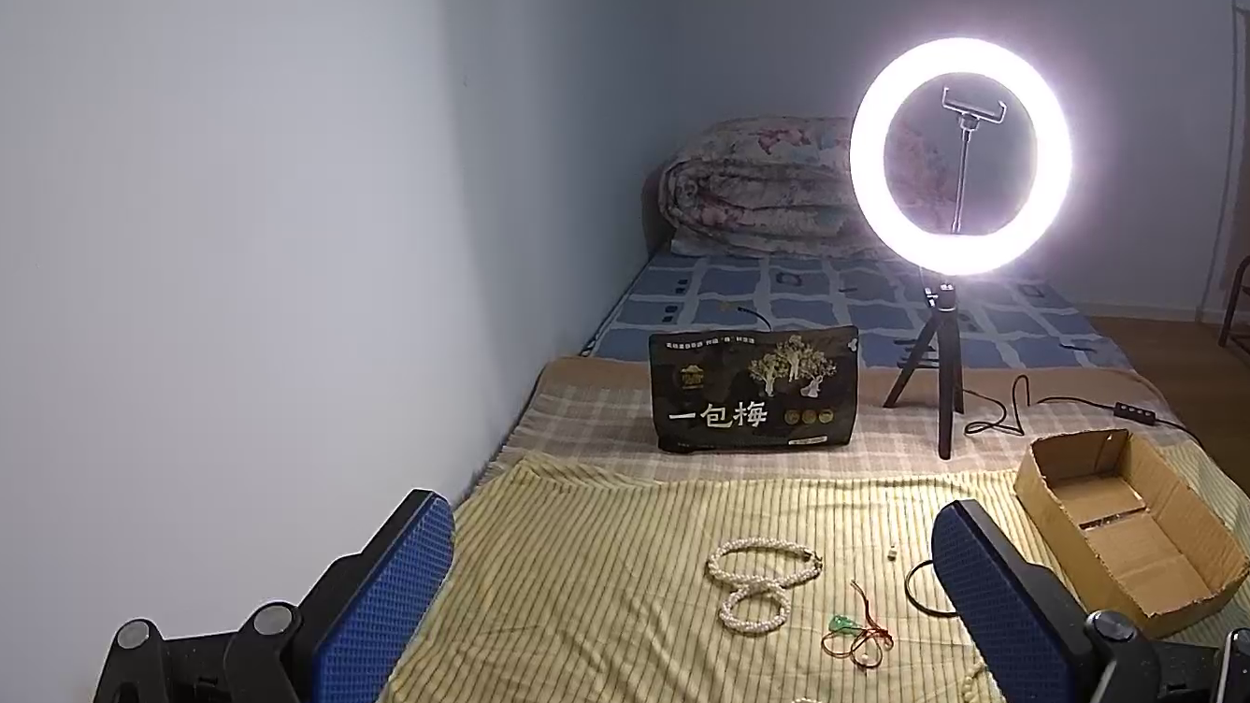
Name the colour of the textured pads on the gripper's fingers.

Blue

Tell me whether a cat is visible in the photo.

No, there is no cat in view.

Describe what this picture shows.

A robot gripper reaches over a bed laid with a striped cloth, beaded jewellery, an open cardboard box, a dark printed bag and a lit ring light on a tripod.

Depth to the green pendant at 840,624, please. No need to be exact. Say it as you would aloud.

Forty-three centimetres

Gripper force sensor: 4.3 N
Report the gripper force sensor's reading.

4.3 N

Estimate the camera's range to the tripod at 958,164. No need to be exact. Say it as you would aloud.

Fifty-six centimetres

